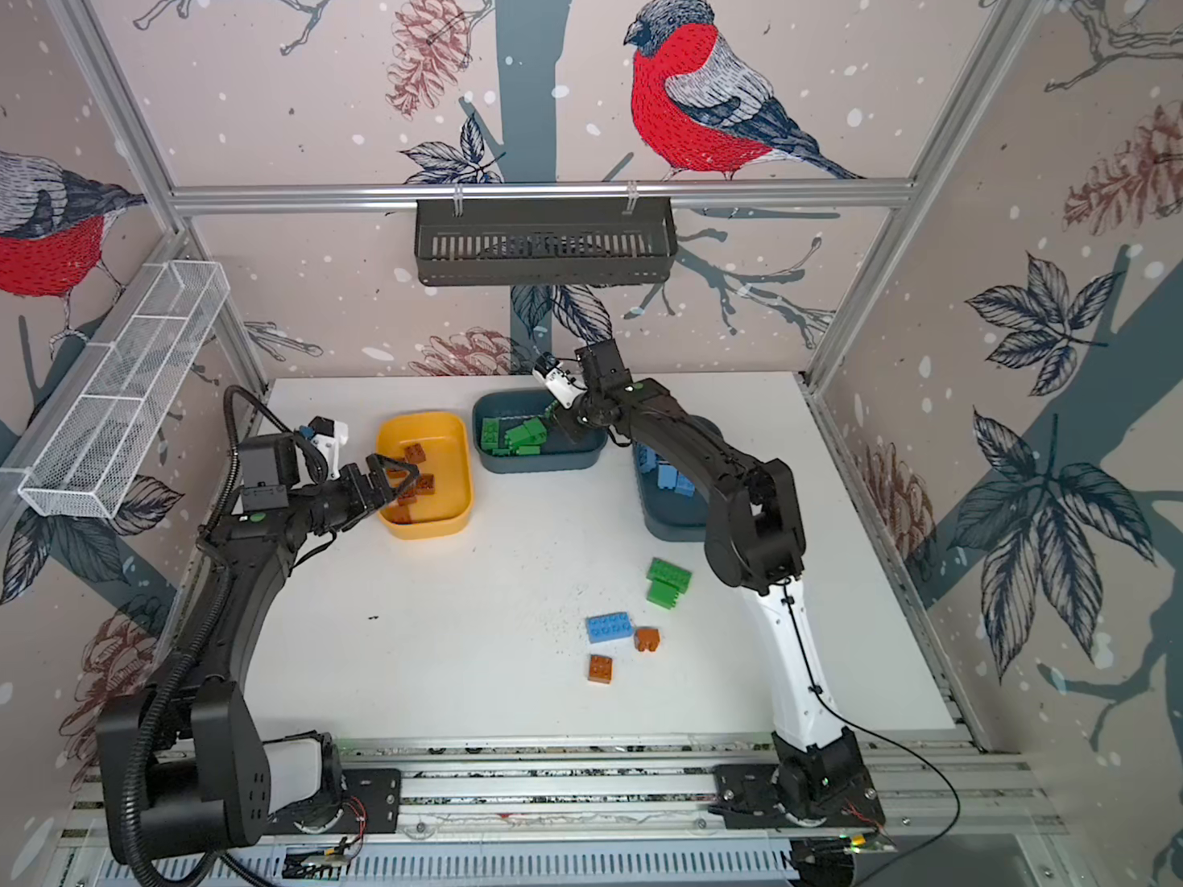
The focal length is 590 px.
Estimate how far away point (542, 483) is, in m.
1.083
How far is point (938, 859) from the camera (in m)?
0.691
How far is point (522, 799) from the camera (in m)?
0.758
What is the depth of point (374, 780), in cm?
76.1
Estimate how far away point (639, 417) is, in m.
0.771
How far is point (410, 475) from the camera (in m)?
0.798
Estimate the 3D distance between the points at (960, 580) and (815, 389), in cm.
51.4
